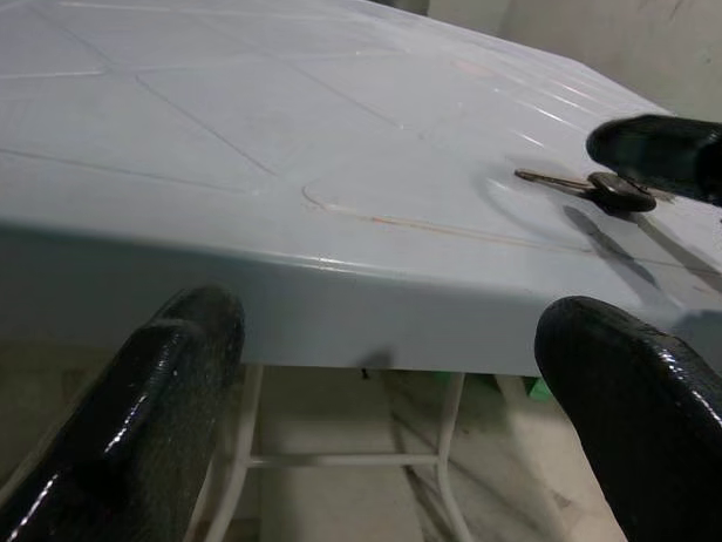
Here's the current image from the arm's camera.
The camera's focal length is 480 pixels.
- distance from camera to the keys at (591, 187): 9.7 in
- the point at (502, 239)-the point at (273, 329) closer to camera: the point at (273, 329)
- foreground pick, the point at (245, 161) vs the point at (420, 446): the point at (245, 161)
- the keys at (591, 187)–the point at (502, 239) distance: 4.1 in
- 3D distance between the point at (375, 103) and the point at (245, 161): 5.0 in
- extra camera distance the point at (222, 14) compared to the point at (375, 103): 3.8 in
